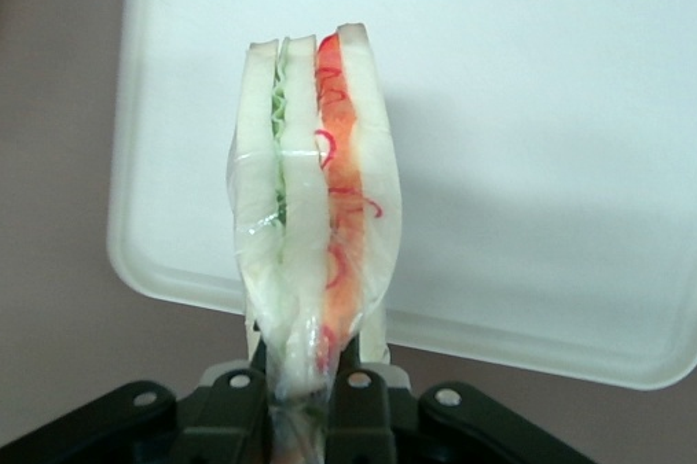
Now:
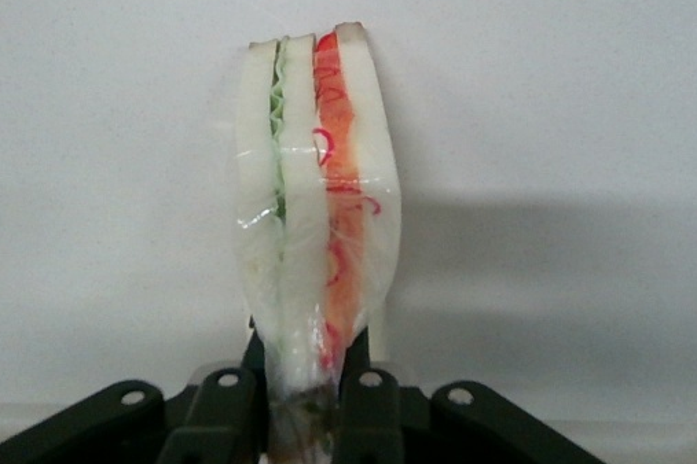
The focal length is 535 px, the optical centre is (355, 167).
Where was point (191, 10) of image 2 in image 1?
[373, 27]
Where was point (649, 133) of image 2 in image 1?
[666, 161]
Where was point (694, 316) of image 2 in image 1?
[671, 286]
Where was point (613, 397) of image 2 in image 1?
[606, 331]
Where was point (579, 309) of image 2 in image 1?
[595, 269]
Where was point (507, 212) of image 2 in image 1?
[560, 197]
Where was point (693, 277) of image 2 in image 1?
[675, 261]
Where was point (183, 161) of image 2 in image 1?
hidden
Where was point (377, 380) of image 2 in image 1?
on the gripper
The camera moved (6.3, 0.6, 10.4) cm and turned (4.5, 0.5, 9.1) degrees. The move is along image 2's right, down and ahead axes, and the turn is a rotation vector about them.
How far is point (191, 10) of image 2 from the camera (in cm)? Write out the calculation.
In image 1: (373, 27)
Lens distortion: small
Without the rotation = (373, 27) rotated by (-4.5, -0.5, -9.1) degrees = (349, 70)
Disparity in x = 349 - 191 = 158 px
Pixels from centre = 349 - 355 = -6 px
Depth = (focal length * move right - pixels from centre * move ahead) / disparity = (535 * 6.3 - (-6) * 10.4) / 158 = (3370.5 - (-62.4)) / 158 = 3432.9 / 158 = 21.7 cm
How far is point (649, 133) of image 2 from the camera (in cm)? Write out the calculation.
In image 1: (666, 161)
Lens distortion: small
Without the rotation = (666, 161) rotated by (-4.5, -0.5, -9.1) degrees = (658, 154)
Disparity in y = 154 - 133 = 21 px
Pixels from centre = 154 - 167 = -13 px
Depth = (focal length * move down - pixels from centre * move ahead) / disparity = (535 * 0.6 - (-13) * 10.4) / 21 = (321 - (-135.2)) / 21 = 456.2 / 21 = 21.7 cm
